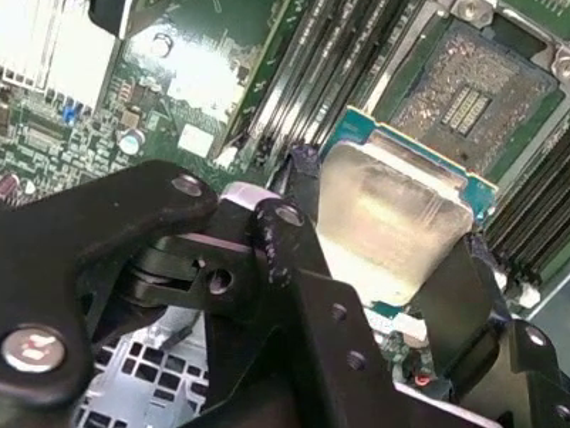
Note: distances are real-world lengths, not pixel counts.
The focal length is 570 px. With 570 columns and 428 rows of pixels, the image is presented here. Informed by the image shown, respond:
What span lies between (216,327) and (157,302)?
0.042ft

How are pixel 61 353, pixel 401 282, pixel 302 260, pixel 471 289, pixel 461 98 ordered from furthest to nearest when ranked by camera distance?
pixel 461 98, pixel 401 282, pixel 471 289, pixel 302 260, pixel 61 353

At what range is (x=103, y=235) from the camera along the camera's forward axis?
8.5cm

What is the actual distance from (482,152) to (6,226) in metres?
0.20

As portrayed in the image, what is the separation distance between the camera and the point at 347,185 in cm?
14.0

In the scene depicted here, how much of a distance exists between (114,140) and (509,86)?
6.69 inches

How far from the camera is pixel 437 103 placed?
0.757 ft

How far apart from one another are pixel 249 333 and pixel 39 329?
42 mm

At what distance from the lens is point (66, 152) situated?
265 millimetres

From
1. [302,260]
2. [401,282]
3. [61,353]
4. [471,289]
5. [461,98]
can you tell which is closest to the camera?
[61,353]

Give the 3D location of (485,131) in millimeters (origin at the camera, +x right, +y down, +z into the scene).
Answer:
(85, -35, 235)

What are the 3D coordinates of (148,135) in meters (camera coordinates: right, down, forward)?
(-0.059, -0.034, 0.256)

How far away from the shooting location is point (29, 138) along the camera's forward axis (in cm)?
26.3

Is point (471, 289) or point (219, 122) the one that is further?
point (219, 122)

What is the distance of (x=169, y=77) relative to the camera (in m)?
0.24

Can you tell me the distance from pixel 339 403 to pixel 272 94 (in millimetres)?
185

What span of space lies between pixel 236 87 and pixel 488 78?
102 mm

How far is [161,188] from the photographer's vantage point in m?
0.10

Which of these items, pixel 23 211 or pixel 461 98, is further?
pixel 461 98

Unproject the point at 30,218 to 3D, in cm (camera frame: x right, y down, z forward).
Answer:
(-3.5, 0.1, 8.1)

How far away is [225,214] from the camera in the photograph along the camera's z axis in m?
0.12

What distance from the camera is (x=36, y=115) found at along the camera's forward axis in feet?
0.84

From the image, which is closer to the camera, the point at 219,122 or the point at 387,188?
the point at 387,188
